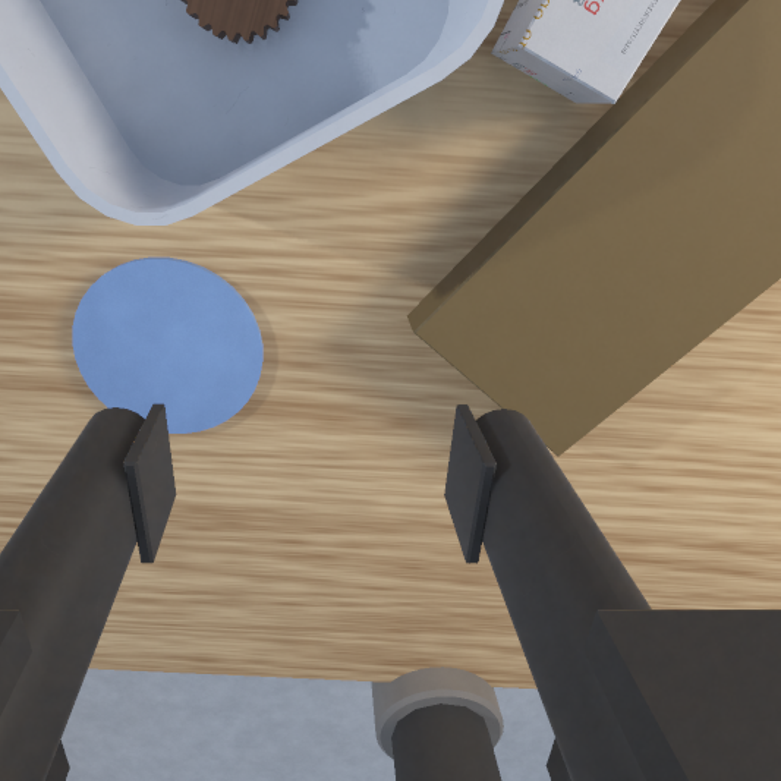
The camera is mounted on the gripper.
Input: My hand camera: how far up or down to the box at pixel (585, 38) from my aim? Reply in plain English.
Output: Nudge it 0.078 m up.
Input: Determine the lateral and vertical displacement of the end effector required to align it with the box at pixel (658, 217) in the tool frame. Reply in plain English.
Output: 0.146 m right and 0.014 m up in the tool frame.
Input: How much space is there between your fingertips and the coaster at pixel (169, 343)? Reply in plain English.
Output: Distance is 0.196 m.
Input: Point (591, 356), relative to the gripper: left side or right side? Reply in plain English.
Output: Right, no doubt.
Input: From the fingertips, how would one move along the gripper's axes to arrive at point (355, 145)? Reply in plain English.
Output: Go 0.019 m right, 0.040 m up and 0.179 m forward.
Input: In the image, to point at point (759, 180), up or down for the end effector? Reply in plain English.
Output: The gripper should go up.
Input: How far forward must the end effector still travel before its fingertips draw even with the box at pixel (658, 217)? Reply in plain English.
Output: 0.152 m ahead.
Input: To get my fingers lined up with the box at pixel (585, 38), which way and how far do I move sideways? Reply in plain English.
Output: Something like 0.096 m right.
